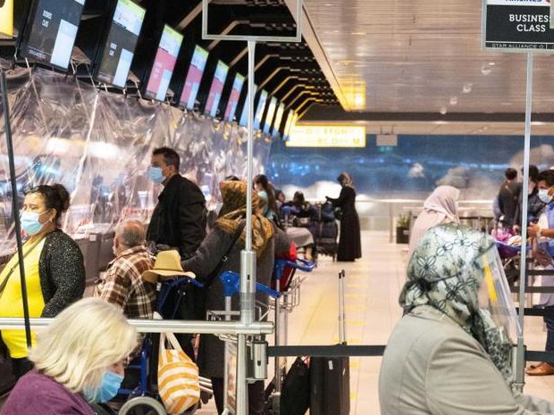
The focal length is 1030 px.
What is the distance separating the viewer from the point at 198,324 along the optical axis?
164 inches

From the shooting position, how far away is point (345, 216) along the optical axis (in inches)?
756

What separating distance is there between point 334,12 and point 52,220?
687 centimetres

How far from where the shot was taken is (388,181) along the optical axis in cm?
3408

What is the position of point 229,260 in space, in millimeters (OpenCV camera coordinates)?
(-289, 319, 6227)

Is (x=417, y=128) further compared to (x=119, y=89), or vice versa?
(x=417, y=128)

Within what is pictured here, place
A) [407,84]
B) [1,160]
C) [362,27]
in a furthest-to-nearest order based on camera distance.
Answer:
[407,84], [362,27], [1,160]

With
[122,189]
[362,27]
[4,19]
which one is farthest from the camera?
[362,27]

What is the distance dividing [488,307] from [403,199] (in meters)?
31.7

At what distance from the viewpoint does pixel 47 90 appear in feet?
25.5

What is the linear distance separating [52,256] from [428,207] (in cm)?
319

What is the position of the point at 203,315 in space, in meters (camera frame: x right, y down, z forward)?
(-0.45, 0.67, 6.34)

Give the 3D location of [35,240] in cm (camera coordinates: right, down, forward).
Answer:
(-116, 16, 493)

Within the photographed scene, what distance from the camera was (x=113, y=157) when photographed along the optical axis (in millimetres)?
9859

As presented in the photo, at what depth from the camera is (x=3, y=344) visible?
4.85 meters

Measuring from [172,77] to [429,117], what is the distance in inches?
658

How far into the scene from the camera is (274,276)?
7081 mm

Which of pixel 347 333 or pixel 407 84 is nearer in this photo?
pixel 347 333

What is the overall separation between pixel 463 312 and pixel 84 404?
0.93 metres

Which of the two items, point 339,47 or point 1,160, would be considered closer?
point 1,160

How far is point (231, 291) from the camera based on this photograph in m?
6.11

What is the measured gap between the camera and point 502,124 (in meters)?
28.9

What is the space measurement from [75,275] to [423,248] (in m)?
2.61
